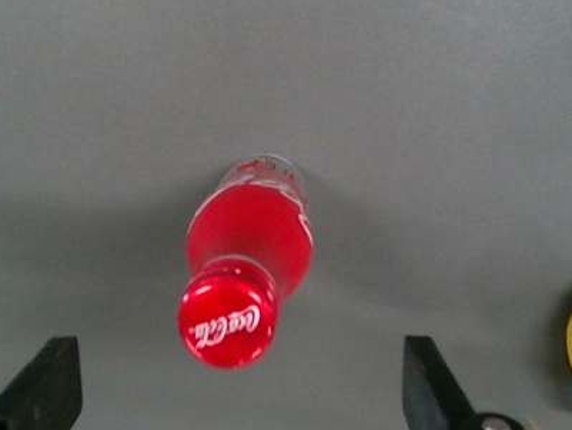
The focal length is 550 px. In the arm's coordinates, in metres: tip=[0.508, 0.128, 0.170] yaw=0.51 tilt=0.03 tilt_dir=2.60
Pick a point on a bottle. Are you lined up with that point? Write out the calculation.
Bottle: at (250, 232)
Going straight down, the gripper lands at: (236, 346)
Gap right in the picture ≈ 0.002 m
Gap up in the picture ≈ 0.022 m
Picture right, in the arm's axes = (cos(yaw), sin(yaw)) = (cos(0.51), sin(0.51)) = (0.873, 0.488)
Picture up, in the arm's axes = (-sin(yaw), cos(yaw)) = (-0.488, 0.873)
Move = gap right × picture right + gap up × picture up = 0.002 × (0.873, 0.488) + 0.022 × (-0.488, 0.873) = (-0.009, 0.020) m
Target = tip + move = (0.508, 0.128) + (-0.009, 0.020) = (0.499, 0.148) m
Length of the move = √((-0.009)² + 0.020²) = 0.022 m
Lined up (within 0.02 m)? 0.022 ≥ 0.02, so no
